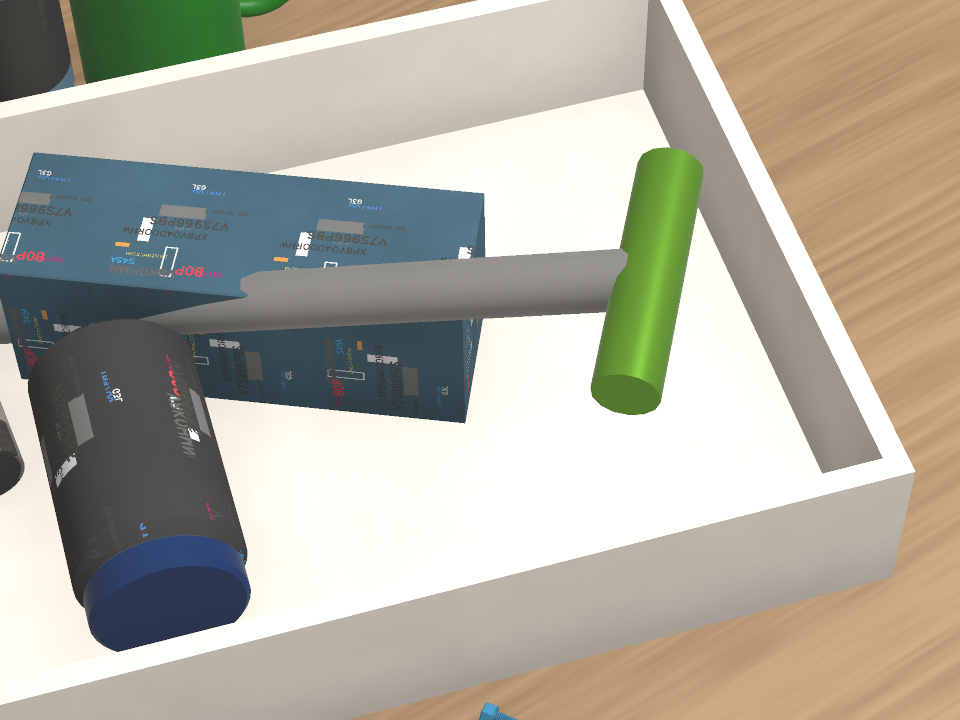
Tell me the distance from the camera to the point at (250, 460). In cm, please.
About 104.3 centimetres.
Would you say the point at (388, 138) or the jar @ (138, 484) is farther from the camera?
The point at (388, 138).
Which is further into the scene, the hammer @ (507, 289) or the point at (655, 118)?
The point at (655, 118).
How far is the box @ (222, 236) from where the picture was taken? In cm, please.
About 102.3 centimetres.
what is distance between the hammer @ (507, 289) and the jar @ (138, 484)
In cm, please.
About 16.2 centimetres.
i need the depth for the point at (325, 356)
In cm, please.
About 102.8 centimetres.
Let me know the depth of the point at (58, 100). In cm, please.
About 107.5 centimetres.
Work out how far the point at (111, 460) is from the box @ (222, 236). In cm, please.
About 11.7 centimetres.
